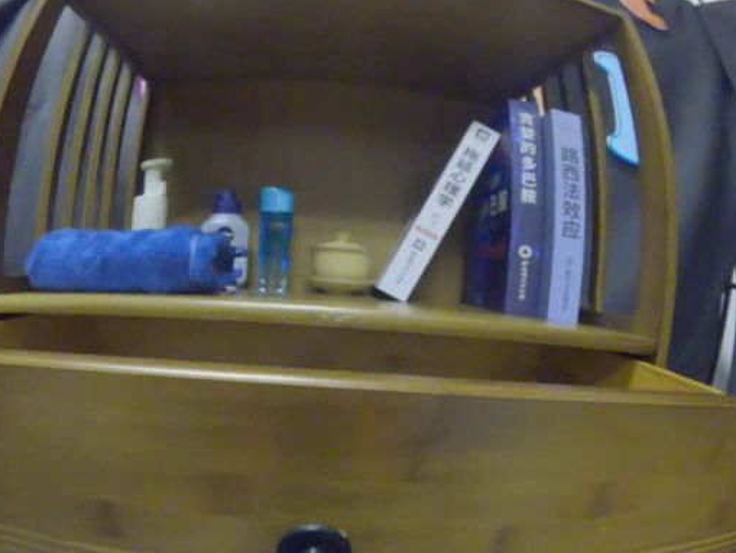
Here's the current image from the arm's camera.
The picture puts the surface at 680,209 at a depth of 818 mm.
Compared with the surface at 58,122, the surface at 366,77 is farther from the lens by 269 mm.
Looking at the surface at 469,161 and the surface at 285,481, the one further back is the surface at 469,161.
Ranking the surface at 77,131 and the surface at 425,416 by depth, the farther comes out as the surface at 77,131.
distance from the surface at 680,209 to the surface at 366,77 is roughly 669 mm
